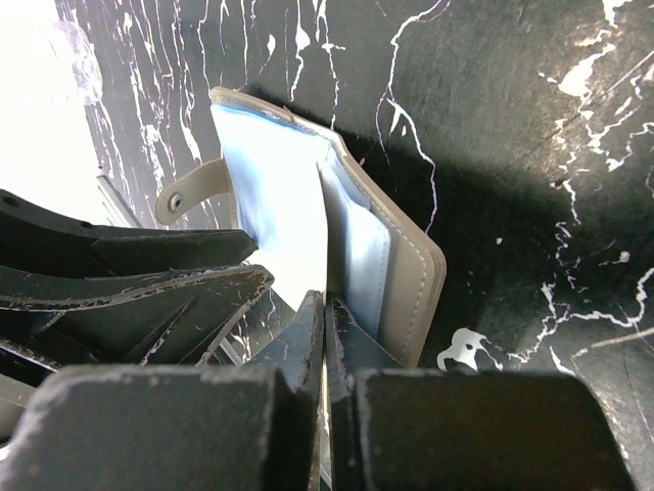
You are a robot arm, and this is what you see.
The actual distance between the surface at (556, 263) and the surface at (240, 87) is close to 157 mm.
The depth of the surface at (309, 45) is 145 mm.
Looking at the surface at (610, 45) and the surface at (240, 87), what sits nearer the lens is the surface at (610, 45).
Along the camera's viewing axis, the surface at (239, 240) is 217 mm out.
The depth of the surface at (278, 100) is 172 mm.
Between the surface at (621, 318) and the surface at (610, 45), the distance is 61 mm.
